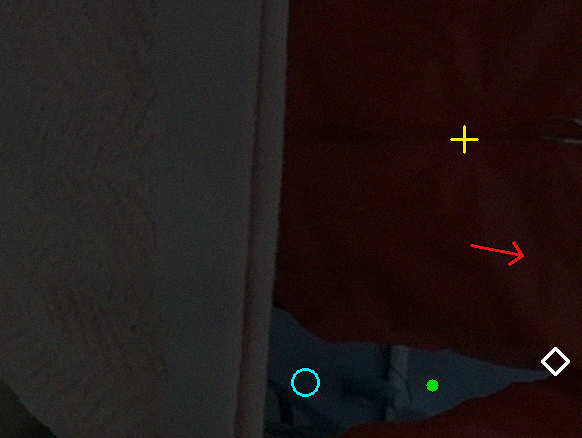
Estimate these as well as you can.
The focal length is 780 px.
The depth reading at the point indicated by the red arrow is 52 cm.
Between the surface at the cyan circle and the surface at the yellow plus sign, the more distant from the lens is the surface at the cyan circle.
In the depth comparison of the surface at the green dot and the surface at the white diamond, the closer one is the surface at the white diamond.
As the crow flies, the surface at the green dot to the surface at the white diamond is 187 cm.
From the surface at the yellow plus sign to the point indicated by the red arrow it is 9 cm.
